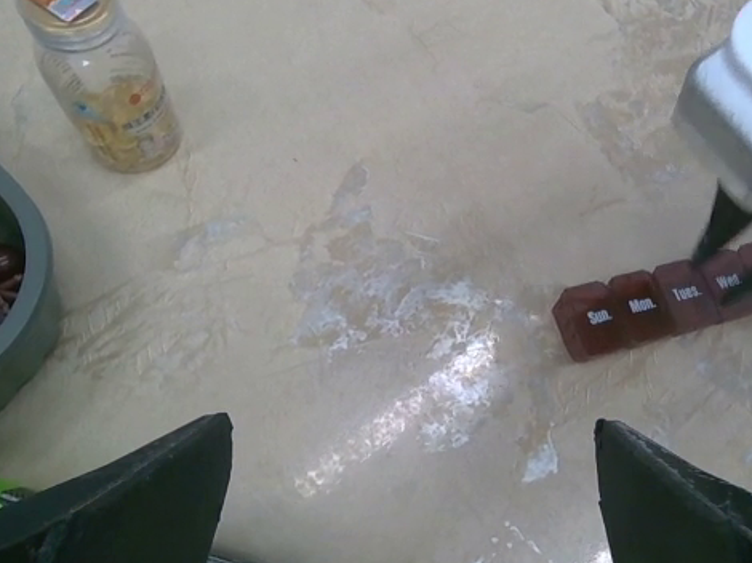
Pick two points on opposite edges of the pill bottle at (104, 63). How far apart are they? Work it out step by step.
Actual span ≈ 4.8 cm
Edge pixels: (55, 93), (144, 40)
Span in pixels = √((144 − 55)² + (93 − 40)²) = 104 px
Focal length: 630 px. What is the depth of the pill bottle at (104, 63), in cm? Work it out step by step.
Distance from the camera = focal length × actual span ÷ span in pixels = 630 × 4.8 ÷ 104 = 29.1 cm
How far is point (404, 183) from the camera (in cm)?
36.7
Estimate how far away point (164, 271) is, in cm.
32.7
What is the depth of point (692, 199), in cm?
39.3
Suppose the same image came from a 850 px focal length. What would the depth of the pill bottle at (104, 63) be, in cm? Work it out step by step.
Distance from the camera = focal length × actual span ÷ span in pixels = 850 × 4.8 ÷ 104 = 39.2 cm
